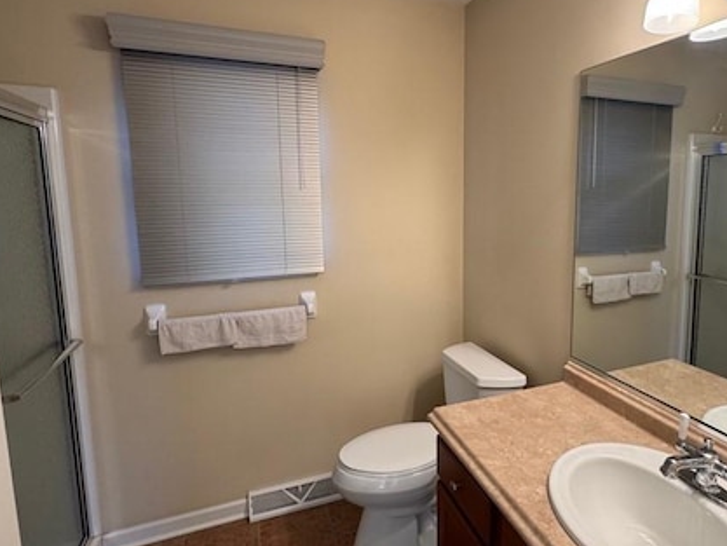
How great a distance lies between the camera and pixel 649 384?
3.89 feet

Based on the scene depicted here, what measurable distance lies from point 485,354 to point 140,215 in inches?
59.0

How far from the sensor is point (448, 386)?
2059mm

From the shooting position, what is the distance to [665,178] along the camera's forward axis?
1.15 m

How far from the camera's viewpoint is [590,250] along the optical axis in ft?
4.67

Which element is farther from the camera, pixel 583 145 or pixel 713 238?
pixel 583 145

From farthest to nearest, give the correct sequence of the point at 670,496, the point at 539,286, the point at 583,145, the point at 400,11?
1. the point at 400,11
2. the point at 539,286
3. the point at 583,145
4. the point at 670,496

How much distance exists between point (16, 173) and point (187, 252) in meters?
0.56

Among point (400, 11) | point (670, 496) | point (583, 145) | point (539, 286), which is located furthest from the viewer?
point (400, 11)

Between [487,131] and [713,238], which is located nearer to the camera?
[713,238]

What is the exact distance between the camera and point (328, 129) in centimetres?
200

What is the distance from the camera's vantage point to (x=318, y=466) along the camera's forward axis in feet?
7.45

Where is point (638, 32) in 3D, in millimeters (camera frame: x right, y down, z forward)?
(786, -690, 1142)

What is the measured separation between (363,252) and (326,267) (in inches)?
7.1

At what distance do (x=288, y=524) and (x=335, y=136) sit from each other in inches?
68.4

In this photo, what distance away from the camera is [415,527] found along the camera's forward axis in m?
1.89

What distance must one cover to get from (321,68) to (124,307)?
4.06 ft

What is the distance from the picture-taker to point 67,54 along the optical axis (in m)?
1.78

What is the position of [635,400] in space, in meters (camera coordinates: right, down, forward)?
(0.78, 0.36, 1.20)

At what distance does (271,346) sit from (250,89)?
1.08 metres

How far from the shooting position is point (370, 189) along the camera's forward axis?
2087 mm

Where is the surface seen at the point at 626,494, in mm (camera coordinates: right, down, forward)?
(621, 518, 991)

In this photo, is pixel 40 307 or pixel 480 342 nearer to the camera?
pixel 40 307
